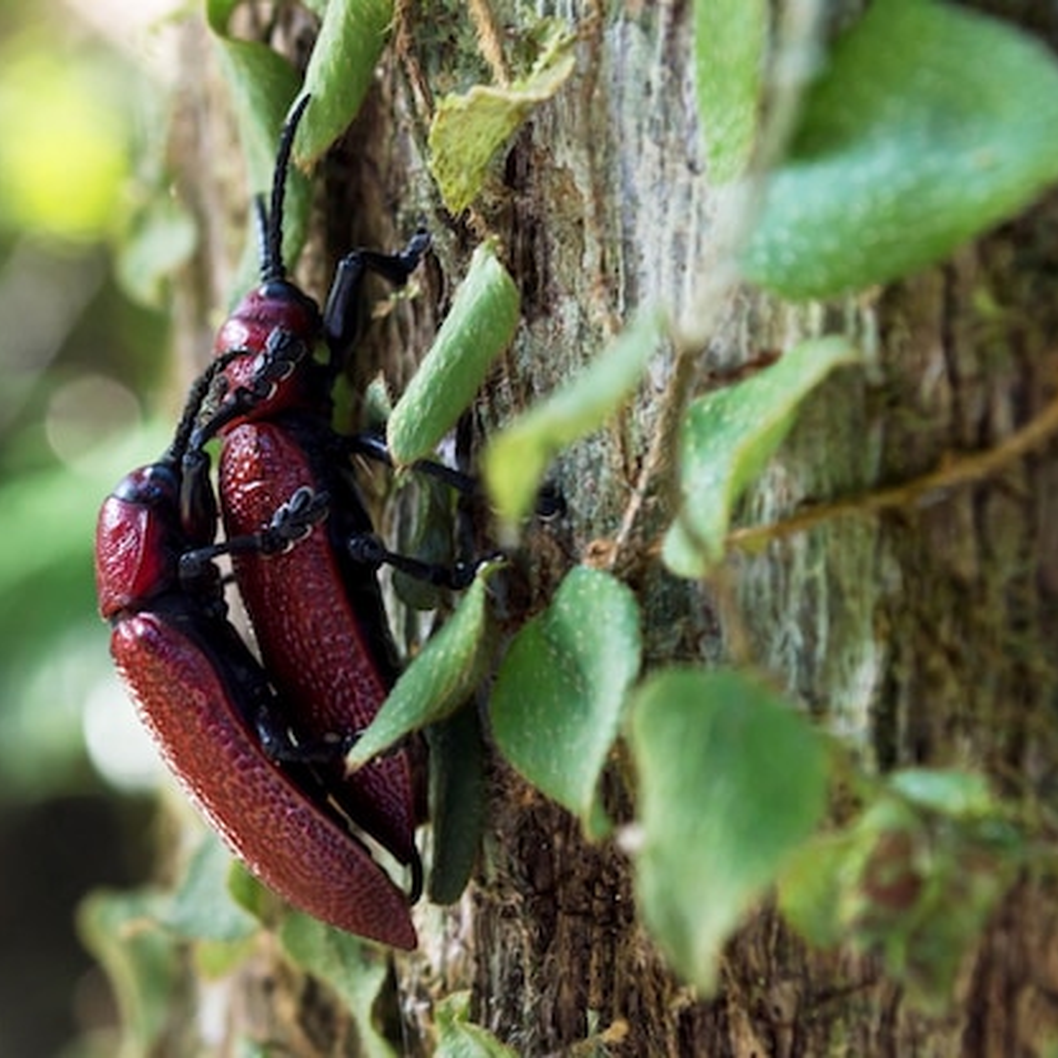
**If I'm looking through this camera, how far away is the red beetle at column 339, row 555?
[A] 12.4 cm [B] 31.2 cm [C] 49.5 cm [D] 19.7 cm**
[A]

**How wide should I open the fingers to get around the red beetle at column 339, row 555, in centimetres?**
1.2 cm

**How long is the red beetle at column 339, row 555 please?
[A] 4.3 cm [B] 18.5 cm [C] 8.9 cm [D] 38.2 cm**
[A]

